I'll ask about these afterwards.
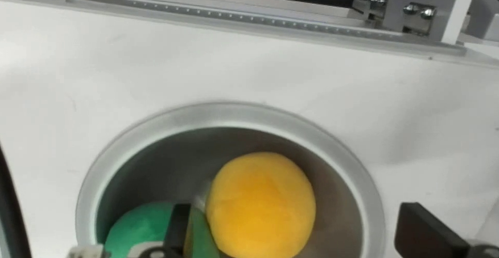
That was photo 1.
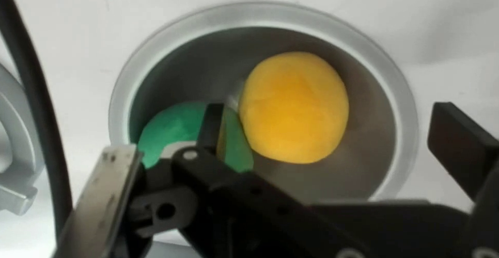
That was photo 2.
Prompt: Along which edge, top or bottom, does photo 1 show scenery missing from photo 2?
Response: top

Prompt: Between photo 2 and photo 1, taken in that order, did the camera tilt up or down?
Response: up

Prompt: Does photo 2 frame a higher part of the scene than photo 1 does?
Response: no

